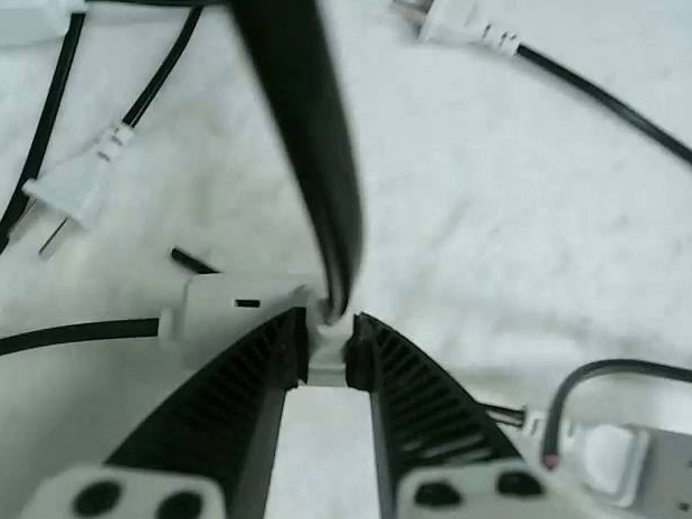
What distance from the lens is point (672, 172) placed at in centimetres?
19.7

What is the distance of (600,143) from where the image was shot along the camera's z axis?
19.7 cm

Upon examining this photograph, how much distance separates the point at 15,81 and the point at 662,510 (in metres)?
0.26

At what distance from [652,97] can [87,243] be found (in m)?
0.22

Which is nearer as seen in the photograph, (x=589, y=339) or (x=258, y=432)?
(x=258, y=432)

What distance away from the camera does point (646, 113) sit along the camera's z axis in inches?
7.96

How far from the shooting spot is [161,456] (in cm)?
8.4

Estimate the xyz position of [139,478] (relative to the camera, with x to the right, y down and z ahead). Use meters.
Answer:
(-0.031, 0.033, 0.076)

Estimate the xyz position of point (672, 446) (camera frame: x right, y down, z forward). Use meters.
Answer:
(0.096, 0.055, 0.147)

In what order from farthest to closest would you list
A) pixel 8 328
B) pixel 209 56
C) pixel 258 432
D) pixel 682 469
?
pixel 209 56 → pixel 8 328 → pixel 682 469 → pixel 258 432

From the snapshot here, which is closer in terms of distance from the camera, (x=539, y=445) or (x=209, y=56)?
(x=539, y=445)

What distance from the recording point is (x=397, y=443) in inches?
3.52

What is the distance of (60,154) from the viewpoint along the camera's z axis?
18.2 centimetres

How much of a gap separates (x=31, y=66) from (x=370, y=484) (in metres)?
0.19

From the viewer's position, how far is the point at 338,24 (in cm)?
20.2

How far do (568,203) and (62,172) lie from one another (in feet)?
0.60

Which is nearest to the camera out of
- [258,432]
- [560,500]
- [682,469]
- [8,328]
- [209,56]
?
[560,500]

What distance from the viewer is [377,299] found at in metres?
0.18

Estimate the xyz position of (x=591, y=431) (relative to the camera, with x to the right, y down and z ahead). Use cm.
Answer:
(7.5, 5.2, 15.4)

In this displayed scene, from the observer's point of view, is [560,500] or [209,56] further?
[209,56]

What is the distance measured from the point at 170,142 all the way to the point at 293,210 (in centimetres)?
5.2

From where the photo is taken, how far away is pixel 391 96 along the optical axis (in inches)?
7.72

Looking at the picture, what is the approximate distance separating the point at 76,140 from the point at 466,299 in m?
0.15
